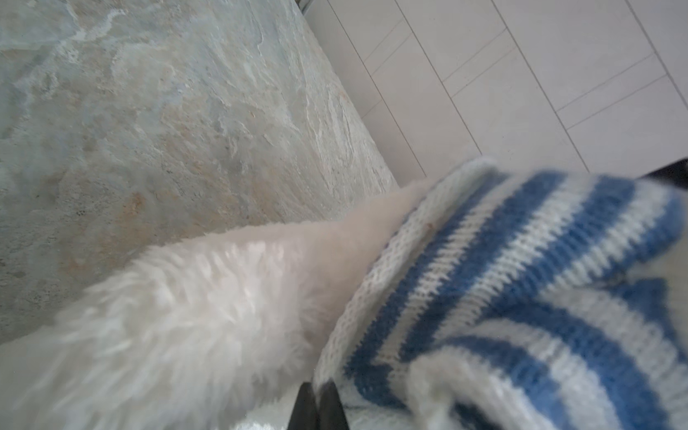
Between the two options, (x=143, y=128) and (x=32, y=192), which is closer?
(x=32, y=192)

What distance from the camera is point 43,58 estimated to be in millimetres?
244

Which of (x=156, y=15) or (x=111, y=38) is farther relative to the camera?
(x=156, y=15)

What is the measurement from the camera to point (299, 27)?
66.0cm

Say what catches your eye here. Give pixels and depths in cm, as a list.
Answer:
- striped shirt [534, 274]: 7.7 cm

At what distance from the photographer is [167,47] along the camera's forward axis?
1.171 ft

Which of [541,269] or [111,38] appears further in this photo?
[111,38]

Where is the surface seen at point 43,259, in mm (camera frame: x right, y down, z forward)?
(-228, 30, 185)

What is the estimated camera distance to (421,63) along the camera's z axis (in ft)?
2.19

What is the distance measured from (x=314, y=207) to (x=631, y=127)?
0.56m

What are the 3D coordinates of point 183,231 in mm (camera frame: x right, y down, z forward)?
(-167, 16, 271)

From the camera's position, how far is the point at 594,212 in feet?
0.25

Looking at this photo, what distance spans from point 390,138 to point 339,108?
171mm

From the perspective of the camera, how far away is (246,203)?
0.34 metres

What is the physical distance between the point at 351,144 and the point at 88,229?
478 mm

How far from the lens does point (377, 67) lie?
2.341 ft

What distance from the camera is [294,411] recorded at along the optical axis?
0.240 feet

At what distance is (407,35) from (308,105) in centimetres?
29.9
